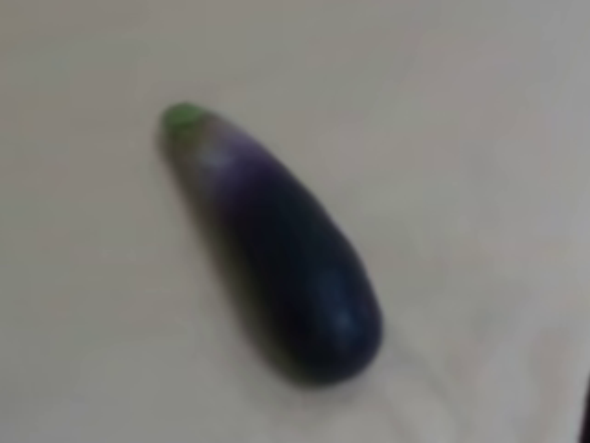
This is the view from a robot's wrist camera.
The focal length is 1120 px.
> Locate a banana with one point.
I can't answer that: there isn't a banana in the photo.
